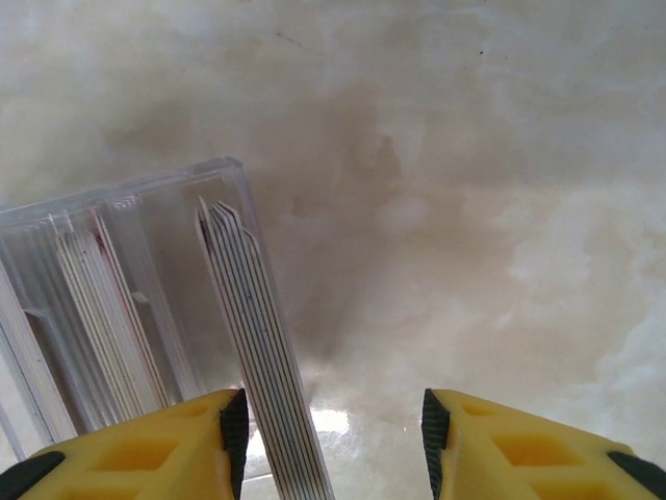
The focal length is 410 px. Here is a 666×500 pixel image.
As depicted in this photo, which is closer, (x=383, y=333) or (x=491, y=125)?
(x=491, y=125)

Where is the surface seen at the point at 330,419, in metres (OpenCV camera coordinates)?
(-0.001, 0.066, 0.164)

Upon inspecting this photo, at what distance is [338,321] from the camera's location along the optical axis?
153mm

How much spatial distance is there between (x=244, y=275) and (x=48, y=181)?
0.310 ft

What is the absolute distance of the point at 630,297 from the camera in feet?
0.47

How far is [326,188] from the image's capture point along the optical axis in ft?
0.46

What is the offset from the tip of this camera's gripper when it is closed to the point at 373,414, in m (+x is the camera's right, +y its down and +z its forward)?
(0.015, 0.028, 0.069)

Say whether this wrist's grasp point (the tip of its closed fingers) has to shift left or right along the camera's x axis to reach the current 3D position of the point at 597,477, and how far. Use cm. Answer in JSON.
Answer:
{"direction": "right", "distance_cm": 3.6}

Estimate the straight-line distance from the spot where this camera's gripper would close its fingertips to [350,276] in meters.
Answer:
0.06

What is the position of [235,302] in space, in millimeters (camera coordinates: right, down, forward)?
(-25, 12, 105)

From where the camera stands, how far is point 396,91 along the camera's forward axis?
132mm

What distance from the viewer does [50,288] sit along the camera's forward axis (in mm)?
135

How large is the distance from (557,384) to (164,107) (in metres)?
0.17

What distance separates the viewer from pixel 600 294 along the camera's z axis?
145 mm

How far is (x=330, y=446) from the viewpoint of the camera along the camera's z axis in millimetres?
167

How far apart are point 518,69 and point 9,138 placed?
0.17m

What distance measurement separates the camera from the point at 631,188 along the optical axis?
0.14 metres

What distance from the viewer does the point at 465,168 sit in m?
0.14

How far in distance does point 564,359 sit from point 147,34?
18.5 cm

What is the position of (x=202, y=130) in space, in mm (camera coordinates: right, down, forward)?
(-44, -42, 138)

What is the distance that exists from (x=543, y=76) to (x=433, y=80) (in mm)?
35

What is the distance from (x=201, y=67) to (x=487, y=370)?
0.15 meters

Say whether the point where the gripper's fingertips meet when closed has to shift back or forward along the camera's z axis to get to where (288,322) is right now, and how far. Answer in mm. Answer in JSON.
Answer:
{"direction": "forward", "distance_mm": 61}
